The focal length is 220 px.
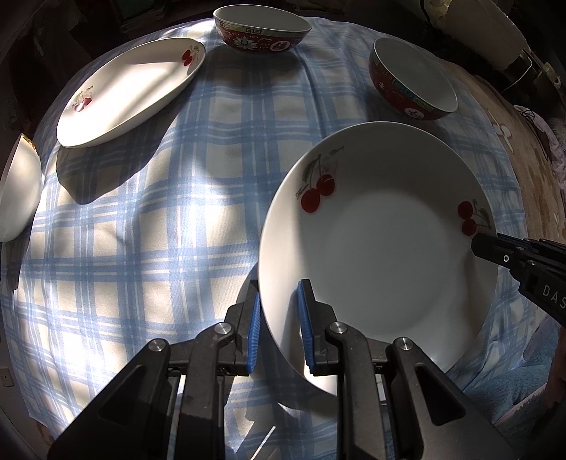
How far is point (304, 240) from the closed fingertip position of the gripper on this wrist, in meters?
0.032

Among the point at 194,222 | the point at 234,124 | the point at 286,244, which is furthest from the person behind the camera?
the point at 234,124

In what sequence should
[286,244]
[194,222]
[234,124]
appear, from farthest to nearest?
[234,124] → [194,222] → [286,244]

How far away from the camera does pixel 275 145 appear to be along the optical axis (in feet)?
0.536

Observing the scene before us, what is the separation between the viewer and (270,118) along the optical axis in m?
0.168

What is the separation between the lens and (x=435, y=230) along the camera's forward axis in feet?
0.481

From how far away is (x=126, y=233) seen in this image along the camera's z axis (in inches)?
5.50

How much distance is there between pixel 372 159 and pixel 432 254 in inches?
3.60

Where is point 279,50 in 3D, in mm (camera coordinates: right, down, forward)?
(-1, -196, 177)

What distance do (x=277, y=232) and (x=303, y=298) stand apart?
3.7 cm

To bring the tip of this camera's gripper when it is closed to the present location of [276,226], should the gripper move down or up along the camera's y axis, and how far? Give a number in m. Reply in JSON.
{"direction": "up", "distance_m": 0.037}

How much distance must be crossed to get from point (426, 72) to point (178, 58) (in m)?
0.300

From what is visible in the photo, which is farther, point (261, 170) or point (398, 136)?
point (261, 170)

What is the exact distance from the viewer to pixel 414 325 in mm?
135

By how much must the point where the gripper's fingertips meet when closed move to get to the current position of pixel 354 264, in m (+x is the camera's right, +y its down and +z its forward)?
(0.051, -0.012, 0.010)

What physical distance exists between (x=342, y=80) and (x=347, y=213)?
0.497ft

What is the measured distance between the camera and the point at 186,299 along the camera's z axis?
132 millimetres

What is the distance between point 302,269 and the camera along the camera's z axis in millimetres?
129

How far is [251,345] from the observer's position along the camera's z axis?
0.073 m

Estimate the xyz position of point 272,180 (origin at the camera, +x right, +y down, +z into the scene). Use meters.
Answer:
(-0.005, -0.036, 0.158)

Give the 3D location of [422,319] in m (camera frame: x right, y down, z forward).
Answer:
(0.113, 0.070, 0.136)

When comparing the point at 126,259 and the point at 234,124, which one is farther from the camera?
the point at 234,124

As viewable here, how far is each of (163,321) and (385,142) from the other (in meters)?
0.197

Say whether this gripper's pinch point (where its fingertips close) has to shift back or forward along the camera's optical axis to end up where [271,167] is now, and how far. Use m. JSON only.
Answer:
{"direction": "forward", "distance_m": 0.029}

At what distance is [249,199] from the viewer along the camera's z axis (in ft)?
0.506

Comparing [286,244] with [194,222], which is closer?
[286,244]

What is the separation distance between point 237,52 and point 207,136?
0.133 metres
